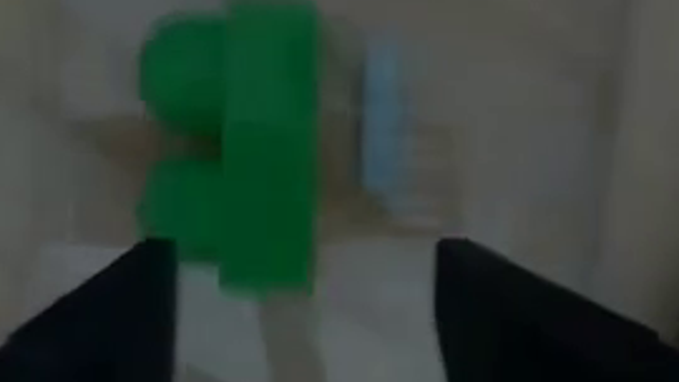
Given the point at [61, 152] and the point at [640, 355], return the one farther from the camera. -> the point at [61, 152]
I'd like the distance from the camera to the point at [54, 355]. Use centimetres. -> 7.0 centimetres
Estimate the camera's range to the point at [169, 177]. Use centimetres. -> 18.4 centimetres
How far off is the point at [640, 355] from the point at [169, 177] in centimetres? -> 12.5 centimetres
